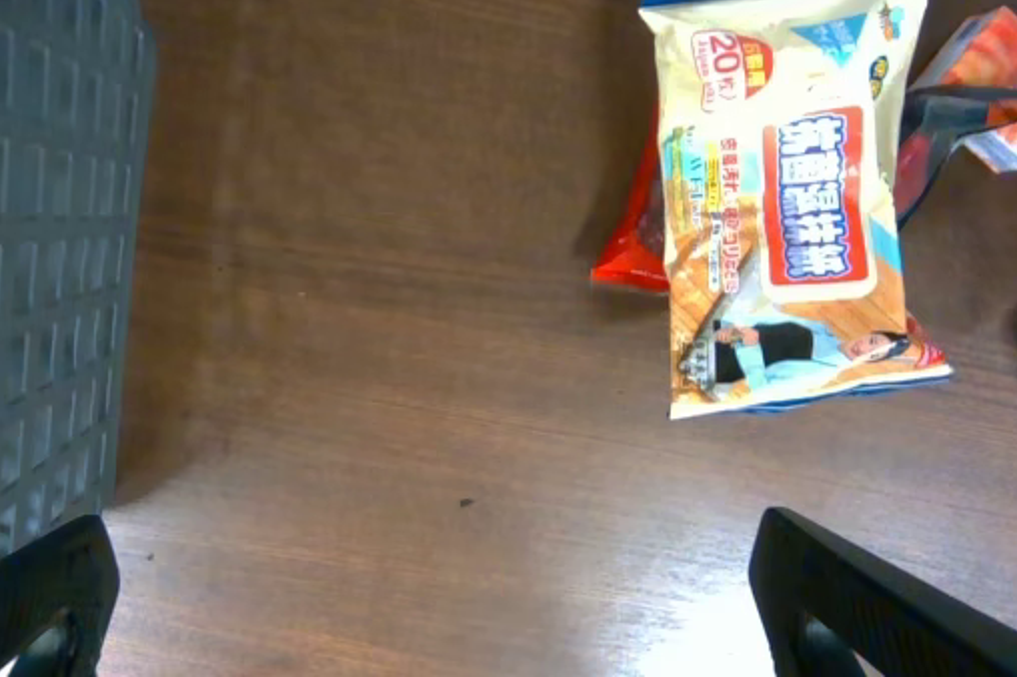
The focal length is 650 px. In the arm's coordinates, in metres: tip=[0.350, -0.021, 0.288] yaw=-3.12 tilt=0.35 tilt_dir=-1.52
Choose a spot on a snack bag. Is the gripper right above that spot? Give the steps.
Snack bag: at (781, 45)
Spot straight below the gripper: (442, 320)
Error right in the picture ~ 0.156 m
Error up in the picture ~ 0.139 m
Picture right, in the arm's axes = (cos(yaw), sin(yaw)) = (cos(-3.12), sin(-3.12)) = (-1.000, -0.022)
Picture up, in the arm's axes = (-sin(yaw), cos(yaw)) = (0.022, -1.000)
Move = error right * picture right + error up * picture up = 0.156 * (-1.000, -0.022) + 0.139 * (0.022, -1.000) = (-0.153, -0.142) m
Goal = tip + move = (0.350, -0.021) + (-0.153, -0.142) = (0.197, -0.163) m
Length of the move = sqrt((-0.153)**2 + (-0.142)**2) = 0.209 m
Lined up (within 0.02 m)? 0.209 >= 0.02, so no
